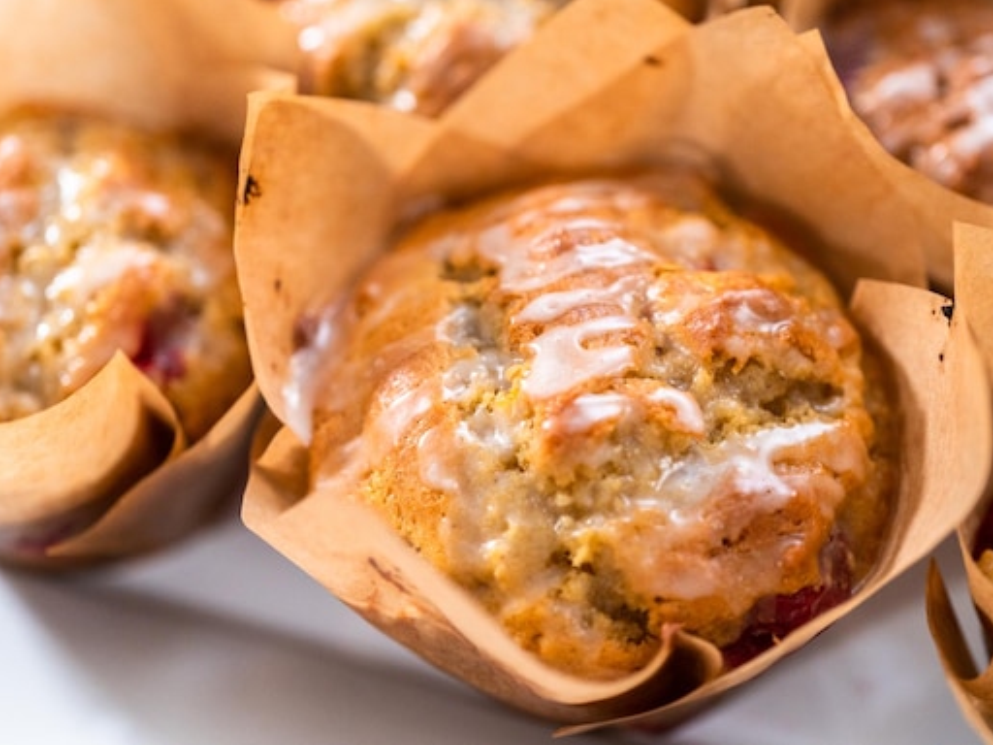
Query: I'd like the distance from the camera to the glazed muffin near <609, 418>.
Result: 23.3 cm
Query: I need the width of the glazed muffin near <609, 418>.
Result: 7.5 cm
